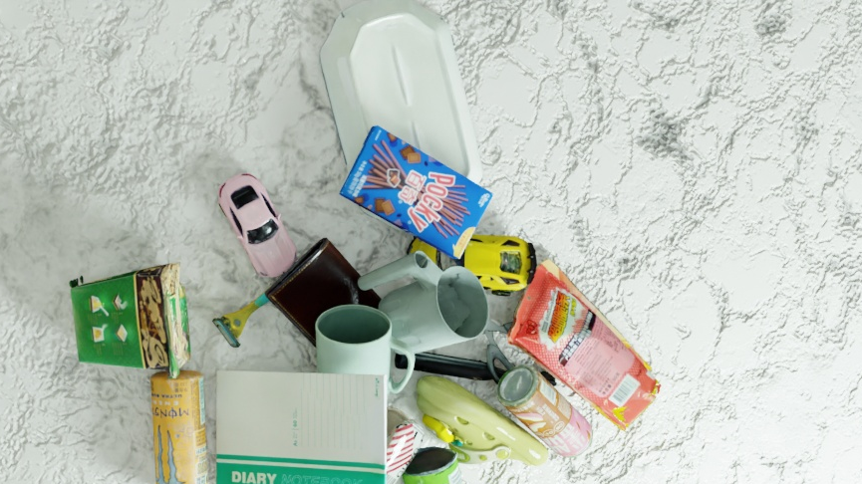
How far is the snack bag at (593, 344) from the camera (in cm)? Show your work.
Opposite edges: (524, 292), (643, 411)
Physical span across the view ≈ 20.6 cm
Apparent span = √((643 − 524)² + (411 − 292)²) = 168 px
Focal length ≈ 910 px
Distance = focal length × physical span / apparent span = 910 × 20.6 / 168 = 111.6 cm
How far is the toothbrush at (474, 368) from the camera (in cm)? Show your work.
Opposite edges: (393, 357), (555, 382)
Physical span across the view ≈ 20.1 cm
Apparent span = √((555 − 393)² + (382 − 357)²) = 164 px
Distance = focal length × physical span / apparent span = 910 × 20.1 / 164 = 111.5 cm
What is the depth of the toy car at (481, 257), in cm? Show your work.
Opposite edges: (417, 238), (524, 289)
Physical span across the view ≈ 14.1 cm
Apparent span = √((524 − 417)² + (289 − 238)²) = 119 px
Distance = focal length × physical span / apparent span = 910 × 14.1 / 119 = 107.8 cm
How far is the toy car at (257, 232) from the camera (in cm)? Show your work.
Opposite edges: (231, 177), (284, 273)
Physical span across the view ≈ 12.2 cm
Apparent span = √((284 − 231)² + (273 − 177)²) = 110 px
Distance = focal length × physical span / apparent span = 910 × 12.2 / 110 = 100.9 cm
